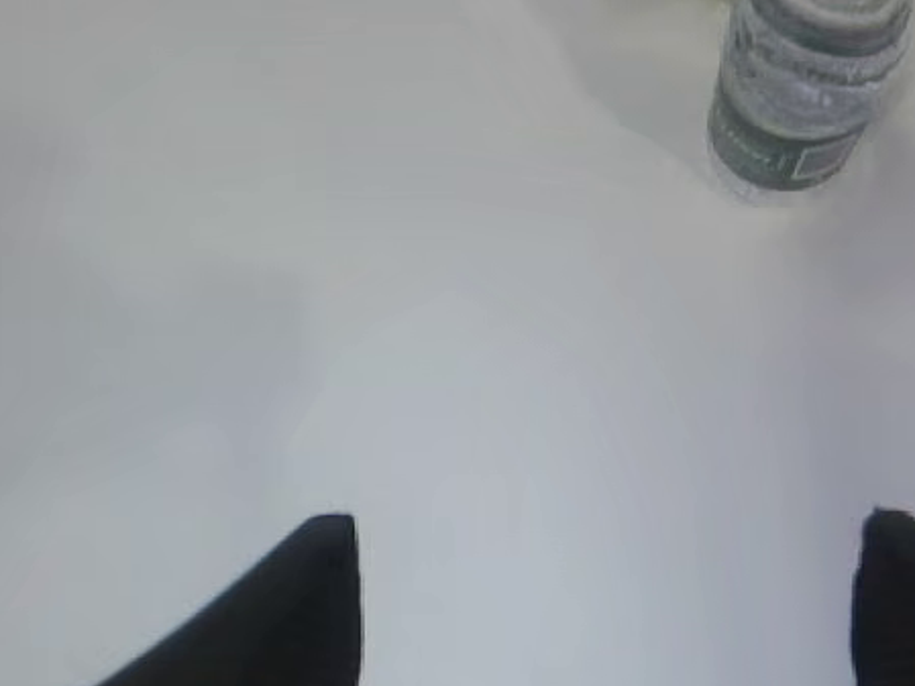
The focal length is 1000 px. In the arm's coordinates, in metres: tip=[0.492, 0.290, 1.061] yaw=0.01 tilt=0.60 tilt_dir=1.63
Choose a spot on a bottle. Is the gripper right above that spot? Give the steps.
Bottle: at (816, 43)
Spot straight below the gripper: (620, 566)
Offset right in the image ≈ 0.061 m
Offset up in the image ≈ 0.158 m
Image right, in the arm's axes = (cos(yaw), sin(yaw)) = (cos(0.01), sin(0.01)) = (1.000, 0.010)
Image up, in the arm's axes = (-sin(yaw), cos(yaw)) = (-0.010, 1.000)
Move = offset right * image right + offset up * image up = 0.061 * (1.000, 0.010) + 0.158 * (-0.010, 1.000) = (0.059, 0.159) m
Target = tip + move = (0.492, 0.290) + (0.059, 0.159) = (0.551, 0.449) m
Distance to move = sqrt(0.059^2 + 0.159^2) = 0.170 m
Lined up (within 0.02 m)? 0.170 >= 0.02, so no
